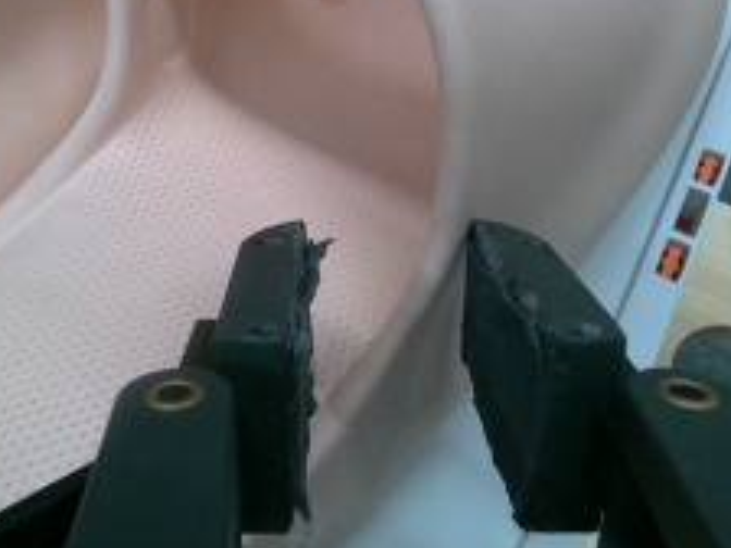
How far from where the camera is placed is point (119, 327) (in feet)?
0.49

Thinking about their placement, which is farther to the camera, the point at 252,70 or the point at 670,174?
the point at 252,70

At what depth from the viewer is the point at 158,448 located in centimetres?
6.1

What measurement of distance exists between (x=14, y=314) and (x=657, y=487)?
136 millimetres

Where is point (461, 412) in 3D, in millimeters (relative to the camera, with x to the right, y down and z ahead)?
(17, 24, 127)

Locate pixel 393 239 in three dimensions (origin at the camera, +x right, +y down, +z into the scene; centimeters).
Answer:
(0.6, -0.8, 16.7)

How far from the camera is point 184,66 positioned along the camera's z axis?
185 mm

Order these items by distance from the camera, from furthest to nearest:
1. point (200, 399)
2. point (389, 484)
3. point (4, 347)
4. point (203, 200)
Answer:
point (203, 200) → point (4, 347) → point (389, 484) → point (200, 399)

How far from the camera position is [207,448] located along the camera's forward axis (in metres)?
0.06

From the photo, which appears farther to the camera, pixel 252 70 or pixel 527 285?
pixel 252 70

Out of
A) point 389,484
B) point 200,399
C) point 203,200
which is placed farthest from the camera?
point 203,200

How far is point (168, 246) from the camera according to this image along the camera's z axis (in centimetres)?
16.2

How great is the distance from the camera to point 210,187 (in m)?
0.17

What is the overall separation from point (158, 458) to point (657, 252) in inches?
4.84

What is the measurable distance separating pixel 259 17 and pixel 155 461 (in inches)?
6.01

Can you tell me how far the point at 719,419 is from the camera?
0.07 m

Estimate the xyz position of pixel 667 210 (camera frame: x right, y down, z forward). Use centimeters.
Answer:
(6.6, -1.4, 15.8)

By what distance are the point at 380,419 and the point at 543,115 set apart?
0.178 ft

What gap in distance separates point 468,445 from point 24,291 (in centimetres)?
10.3

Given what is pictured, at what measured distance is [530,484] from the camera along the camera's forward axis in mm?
79

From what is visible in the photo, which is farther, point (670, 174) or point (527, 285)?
point (670, 174)

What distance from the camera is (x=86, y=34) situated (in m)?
0.19

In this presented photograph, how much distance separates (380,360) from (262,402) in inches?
1.22
